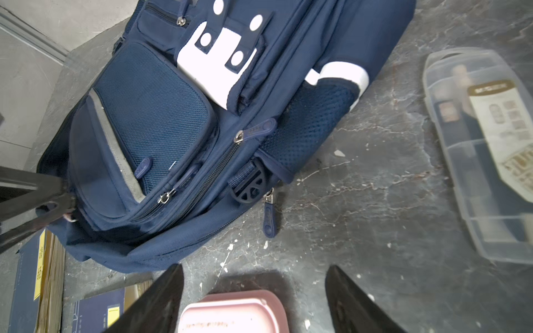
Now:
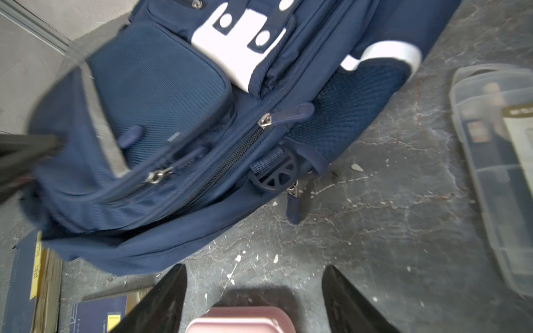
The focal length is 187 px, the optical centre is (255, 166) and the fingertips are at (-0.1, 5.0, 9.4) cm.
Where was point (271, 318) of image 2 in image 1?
[260, 298]
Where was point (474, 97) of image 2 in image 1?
[443, 79]
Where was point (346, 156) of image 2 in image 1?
[329, 143]
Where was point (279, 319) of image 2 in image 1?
[269, 300]
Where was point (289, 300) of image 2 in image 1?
[279, 283]
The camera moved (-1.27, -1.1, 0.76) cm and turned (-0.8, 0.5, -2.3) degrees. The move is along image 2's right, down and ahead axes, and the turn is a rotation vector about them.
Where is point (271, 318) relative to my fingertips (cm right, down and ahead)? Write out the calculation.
In image 1: (260, 298)
Lens distortion: small
Without the rotation = (260, 298) rotated by (0.8, -0.5, 2.3) degrees = (253, 294)
Disparity in y = 294 − 318 = -24 px
Pixels from centre = 294 − 166 = 128 px
Depth = (focal length × move down − pixels from centre × move ahead) ÷ disparity = (187 × (-1.1) − 128 × 0.76) ÷ (-24) = (-205.7 − 97.28) ÷ (-24) = -302.98 ÷ (-24) = 12.6 cm
Right of the camera ≈ 1.1 cm
Down from the camera ≈ 9.6 cm
From the fingertips = (right, down, depth) − fingertips = (1.1, 9.6, 12.6) − (-0.1, 5.0, 9.4) = (1.2, 4.6, 3.2) cm
Between the fingers? no
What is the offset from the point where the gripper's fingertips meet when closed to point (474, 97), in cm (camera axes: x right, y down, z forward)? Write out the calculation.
In image 1: (443, 79)
Lens distortion: small
Without the rotation = (443, 79) rotated by (0.8, -0.5, 2.3) degrees = (444, 84)
Disparity in x = 444 − 474 = -30 px
Pixels from centre = 444 − 255 = 189 px
Depth = (focal length × move right − pixels from centre × move ahead) ÷ disparity = (187 × (-1.27) − 189 × 0.76) ÷ (-30) = (-237.49 − 143.64) ÷ (-30) = -381.13 ÷ (-30) = 12.7 cm
Right of the camera ≈ 14.9 cm
Down from the camera ≈ -4.4 cm
From the fingertips = (right, down, depth) − fingertips = (14.9, -4.4, 12.7) − (-0.1, 5.0, 9.4) = (15.0, -9.4, 3.3) cm
Between the fingers? no
